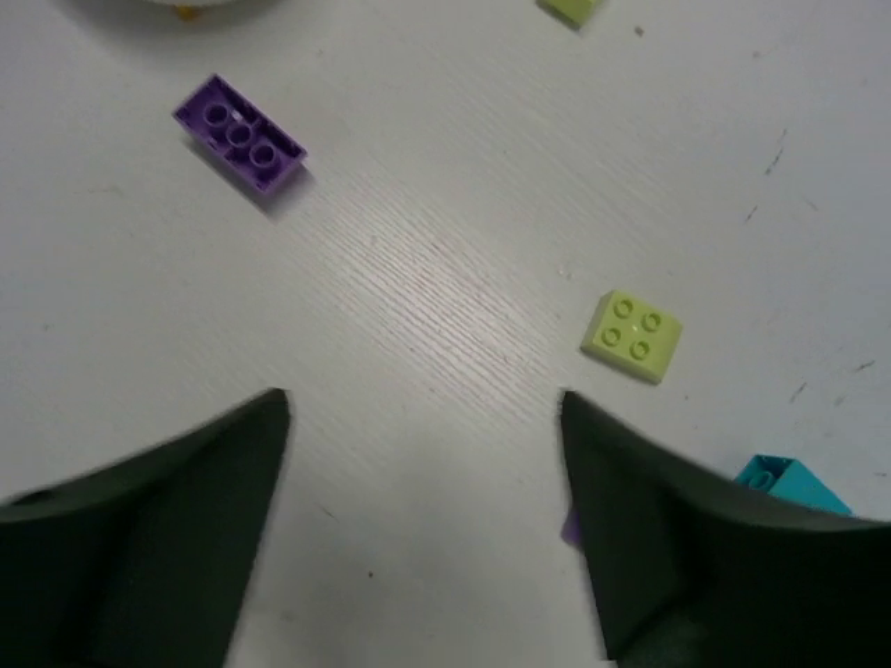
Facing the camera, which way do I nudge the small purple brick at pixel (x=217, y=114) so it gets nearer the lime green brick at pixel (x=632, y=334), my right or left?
left

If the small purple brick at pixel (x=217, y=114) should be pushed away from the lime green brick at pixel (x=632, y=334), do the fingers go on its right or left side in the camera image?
right

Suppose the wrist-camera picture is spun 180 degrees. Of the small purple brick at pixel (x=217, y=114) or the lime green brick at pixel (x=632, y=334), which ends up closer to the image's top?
the lime green brick

